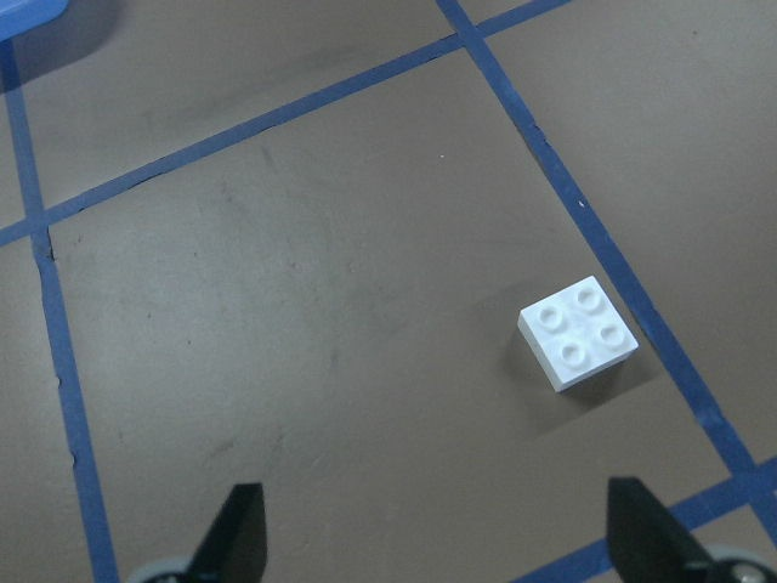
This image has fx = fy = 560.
gripper centering move for the block at (576, 333):
Right by 5.7 centimeters, then up by 3.6 centimeters.
fingertip plane to the block at (576, 333):
5.4 centimeters.
